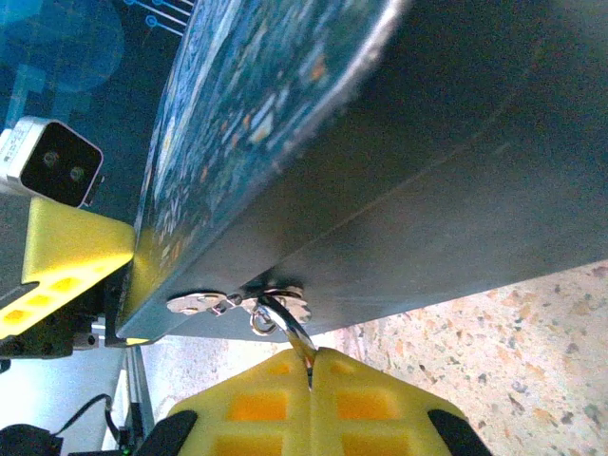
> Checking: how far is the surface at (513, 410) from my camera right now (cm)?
About 8.4 cm from the camera.
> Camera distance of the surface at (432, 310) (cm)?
11.0 cm.
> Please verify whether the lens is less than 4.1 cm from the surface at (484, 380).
No.
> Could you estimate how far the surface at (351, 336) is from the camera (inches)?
About 5.4 in from the camera.
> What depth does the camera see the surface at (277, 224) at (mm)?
I'd say 51 mm.
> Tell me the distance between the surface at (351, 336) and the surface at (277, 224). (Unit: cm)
9.8 cm or so.
